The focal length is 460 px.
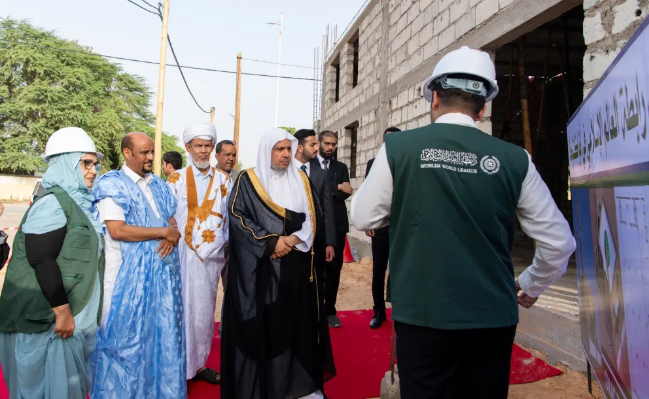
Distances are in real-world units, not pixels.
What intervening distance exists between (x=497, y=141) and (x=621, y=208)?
0.51 meters

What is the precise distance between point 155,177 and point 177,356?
1.12m

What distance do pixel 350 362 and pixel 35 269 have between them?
2539 millimetres

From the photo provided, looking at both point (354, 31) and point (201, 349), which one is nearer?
point (201, 349)

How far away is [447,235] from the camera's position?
1.55 meters

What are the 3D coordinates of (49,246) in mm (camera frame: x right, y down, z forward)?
(-1305, 225, 2203)

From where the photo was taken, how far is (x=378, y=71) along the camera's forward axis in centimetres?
862

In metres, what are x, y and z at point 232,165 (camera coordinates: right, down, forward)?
(-0.92, -0.34, 4.65)

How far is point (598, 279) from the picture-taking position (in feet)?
7.30

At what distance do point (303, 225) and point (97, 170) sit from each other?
1294 mm

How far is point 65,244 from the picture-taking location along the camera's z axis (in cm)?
228

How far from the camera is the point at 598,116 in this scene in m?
2.08

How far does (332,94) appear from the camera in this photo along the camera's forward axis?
12.7 metres

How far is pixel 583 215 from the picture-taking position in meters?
2.60

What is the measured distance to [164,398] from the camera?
2.74 meters

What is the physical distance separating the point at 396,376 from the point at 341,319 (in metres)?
2.20

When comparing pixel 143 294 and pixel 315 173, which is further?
pixel 315 173

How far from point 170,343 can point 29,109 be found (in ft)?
98.7

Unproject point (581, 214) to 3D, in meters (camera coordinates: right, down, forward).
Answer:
(1.48, 0.09, 2.69)

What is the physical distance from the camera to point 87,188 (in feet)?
8.34

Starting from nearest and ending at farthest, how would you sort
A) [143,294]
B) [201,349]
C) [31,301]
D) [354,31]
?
[31,301], [143,294], [201,349], [354,31]

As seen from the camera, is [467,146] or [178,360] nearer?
[467,146]

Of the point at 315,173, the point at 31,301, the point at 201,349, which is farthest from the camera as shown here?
the point at 315,173
